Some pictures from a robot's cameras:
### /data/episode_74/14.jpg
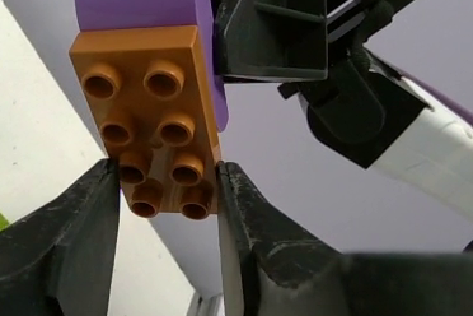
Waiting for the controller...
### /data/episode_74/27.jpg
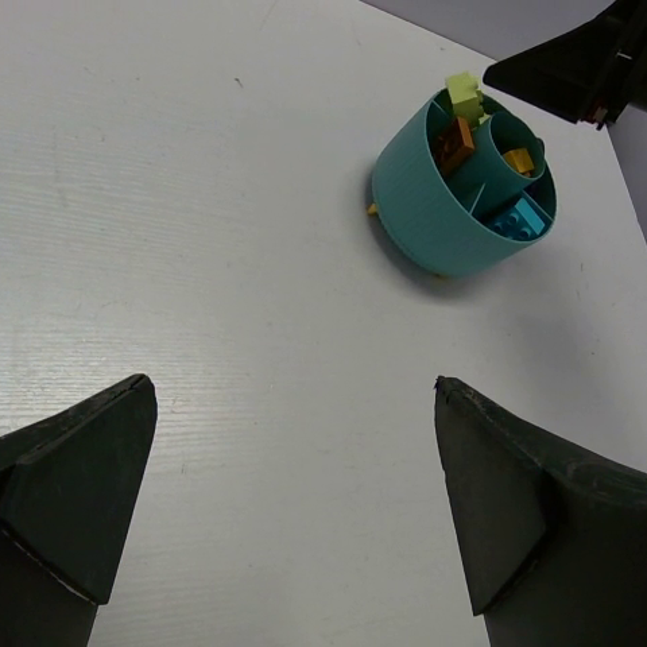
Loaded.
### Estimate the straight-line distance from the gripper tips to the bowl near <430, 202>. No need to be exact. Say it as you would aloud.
Thirty-one centimetres.

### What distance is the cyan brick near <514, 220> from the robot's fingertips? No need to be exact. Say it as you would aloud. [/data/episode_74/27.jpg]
Thirty-six centimetres.

